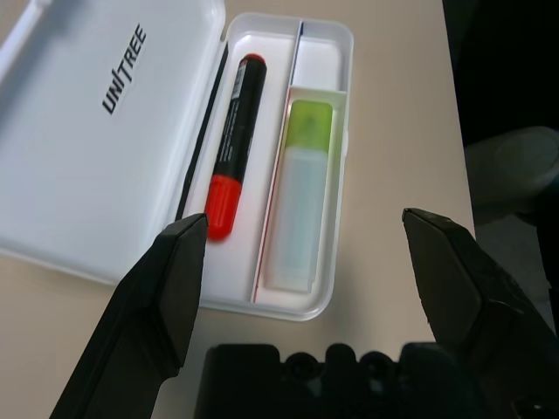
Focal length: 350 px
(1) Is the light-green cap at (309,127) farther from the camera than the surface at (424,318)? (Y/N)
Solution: Y.
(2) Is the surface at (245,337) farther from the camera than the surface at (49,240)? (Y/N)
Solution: Y.
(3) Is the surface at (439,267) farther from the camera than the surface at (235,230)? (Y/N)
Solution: N.
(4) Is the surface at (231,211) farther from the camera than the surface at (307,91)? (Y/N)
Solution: N.
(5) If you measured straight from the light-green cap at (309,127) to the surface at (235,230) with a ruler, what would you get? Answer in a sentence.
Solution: I get 2.9 in.
